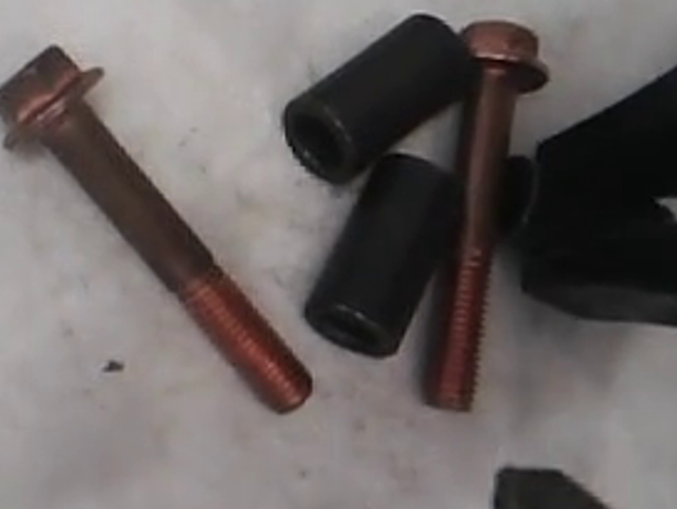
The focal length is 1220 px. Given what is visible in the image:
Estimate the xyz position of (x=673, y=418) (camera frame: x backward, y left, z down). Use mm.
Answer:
(-252, -65, 32)

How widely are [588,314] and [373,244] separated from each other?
0.143 feet

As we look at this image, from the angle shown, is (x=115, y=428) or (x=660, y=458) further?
(x=660, y=458)

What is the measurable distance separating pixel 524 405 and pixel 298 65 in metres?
0.076

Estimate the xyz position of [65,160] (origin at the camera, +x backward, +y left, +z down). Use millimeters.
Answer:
(-194, 44, -15)

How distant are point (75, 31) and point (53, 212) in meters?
0.032

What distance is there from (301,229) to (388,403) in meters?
0.035

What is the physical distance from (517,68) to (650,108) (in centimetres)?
2.5

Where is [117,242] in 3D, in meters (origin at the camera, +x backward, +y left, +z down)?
(-0.202, 0.037, -0.002)

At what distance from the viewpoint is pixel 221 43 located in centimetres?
21.8

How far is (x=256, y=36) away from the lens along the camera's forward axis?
8.74 inches

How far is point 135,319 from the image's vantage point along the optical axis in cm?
20.2

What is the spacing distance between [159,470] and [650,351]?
4.17 inches

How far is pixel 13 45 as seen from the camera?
0.653ft

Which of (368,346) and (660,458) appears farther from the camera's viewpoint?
(660,458)

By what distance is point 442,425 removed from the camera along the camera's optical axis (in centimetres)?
22.7

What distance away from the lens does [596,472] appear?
9.49 inches

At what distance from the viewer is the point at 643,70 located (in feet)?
0.869

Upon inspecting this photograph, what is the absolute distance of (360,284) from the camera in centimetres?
21.1

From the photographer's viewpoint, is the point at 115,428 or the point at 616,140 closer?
the point at 115,428

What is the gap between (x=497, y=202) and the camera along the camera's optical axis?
23.2cm
